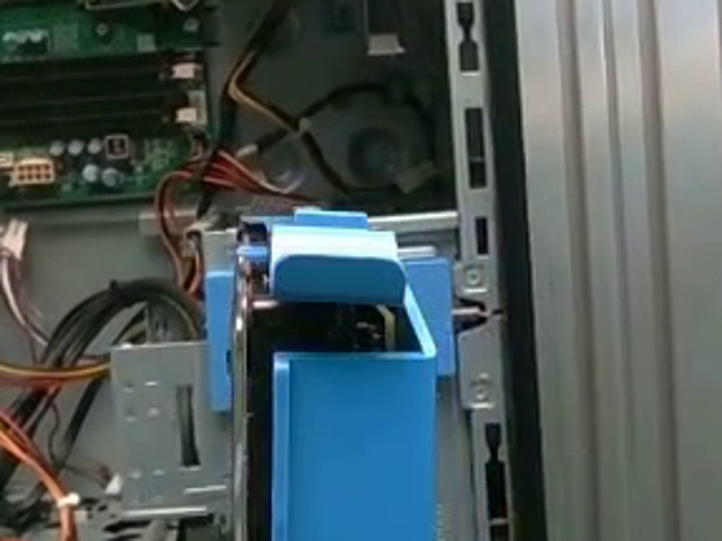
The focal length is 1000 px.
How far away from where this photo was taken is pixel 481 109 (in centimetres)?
33.2

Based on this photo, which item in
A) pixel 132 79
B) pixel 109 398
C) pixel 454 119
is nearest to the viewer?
pixel 454 119

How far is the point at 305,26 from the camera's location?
478 millimetres

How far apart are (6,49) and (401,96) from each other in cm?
19.3

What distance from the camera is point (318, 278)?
0.12 meters

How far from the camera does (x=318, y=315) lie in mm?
125

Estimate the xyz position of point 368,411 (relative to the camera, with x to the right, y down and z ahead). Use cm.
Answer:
(0.1, 1.6, 12.0)

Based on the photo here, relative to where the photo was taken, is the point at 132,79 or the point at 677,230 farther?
the point at 677,230

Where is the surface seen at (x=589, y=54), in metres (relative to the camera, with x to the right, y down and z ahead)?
(0.113, -0.108, 0.503)

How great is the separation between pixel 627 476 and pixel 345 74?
0.812 feet

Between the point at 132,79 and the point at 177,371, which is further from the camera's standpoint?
the point at 132,79

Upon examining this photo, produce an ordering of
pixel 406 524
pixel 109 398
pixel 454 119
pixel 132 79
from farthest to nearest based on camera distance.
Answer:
pixel 109 398, pixel 132 79, pixel 454 119, pixel 406 524

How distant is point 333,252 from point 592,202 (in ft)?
1.34

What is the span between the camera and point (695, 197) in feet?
1.69

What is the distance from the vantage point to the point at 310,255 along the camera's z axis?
4.75 inches

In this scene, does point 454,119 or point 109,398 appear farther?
point 109,398

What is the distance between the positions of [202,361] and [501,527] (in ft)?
0.38

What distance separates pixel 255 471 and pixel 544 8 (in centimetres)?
41.9

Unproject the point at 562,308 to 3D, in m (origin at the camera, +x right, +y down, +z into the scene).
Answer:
(0.100, 0.018, 0.516)

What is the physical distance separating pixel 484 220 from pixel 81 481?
0.26 meters

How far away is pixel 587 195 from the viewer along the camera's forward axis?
1.677ft

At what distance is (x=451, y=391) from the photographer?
344mm

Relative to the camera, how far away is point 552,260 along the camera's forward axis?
51.3 centimetres
